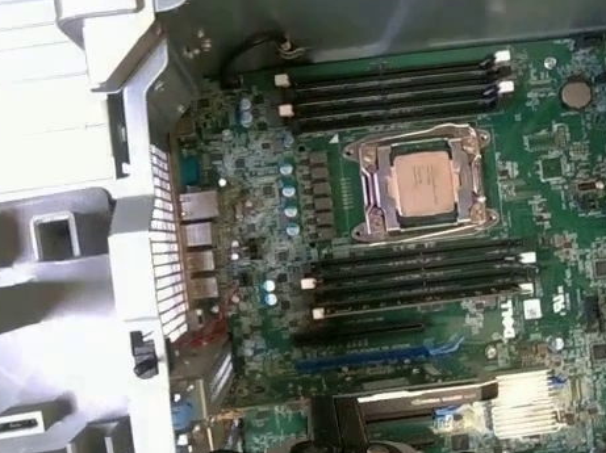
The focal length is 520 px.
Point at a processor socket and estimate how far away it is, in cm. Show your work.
Pixel: (422, 175)
Edges: (363, 190), (482, 176)
Size in the image = sqrt((482 - 363)^2 + (190 - 176)^2) = 120 px
True size ≈ 8.2 cm
Depth = focal length * true size / size in the image = 520 * 8.2 / 120 = 35.5 cm
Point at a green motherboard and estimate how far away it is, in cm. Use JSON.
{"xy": [376, 332], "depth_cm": 35.5}
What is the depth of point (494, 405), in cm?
35.3
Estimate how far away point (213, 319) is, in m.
0.348
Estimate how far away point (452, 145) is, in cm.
34.9
